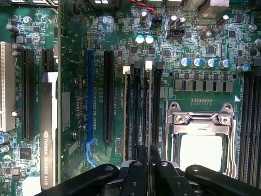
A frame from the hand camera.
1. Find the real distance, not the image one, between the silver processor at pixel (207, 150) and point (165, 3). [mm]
152 mm
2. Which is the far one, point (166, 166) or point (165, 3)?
point (165, 3)
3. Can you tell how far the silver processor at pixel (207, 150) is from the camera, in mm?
182 mm
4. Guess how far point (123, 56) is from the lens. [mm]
183 mm
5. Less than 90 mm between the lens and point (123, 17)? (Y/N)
N
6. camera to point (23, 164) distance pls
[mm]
191 mm
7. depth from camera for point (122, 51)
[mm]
182 mm
